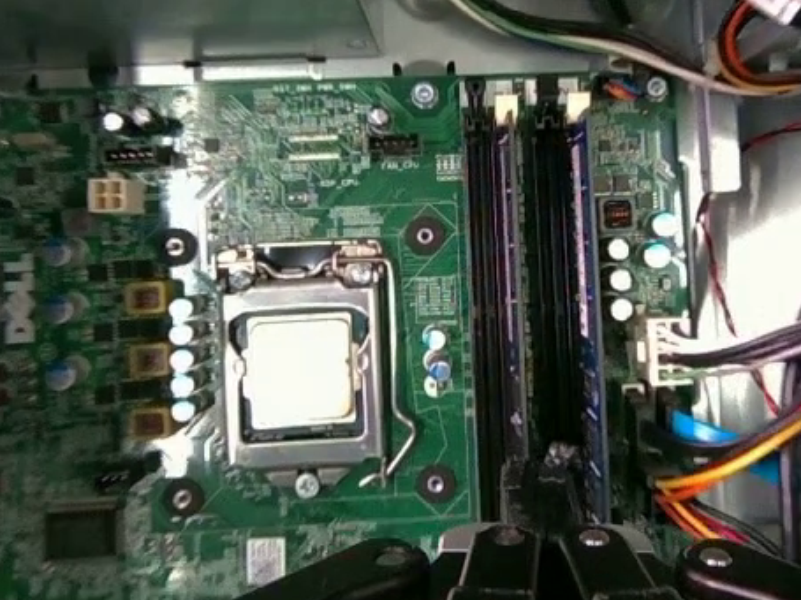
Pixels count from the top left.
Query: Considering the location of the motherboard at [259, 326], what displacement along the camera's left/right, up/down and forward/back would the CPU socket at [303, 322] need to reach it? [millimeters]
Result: 13 left / 1 down / 1 back
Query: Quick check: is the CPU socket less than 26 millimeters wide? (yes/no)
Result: No.
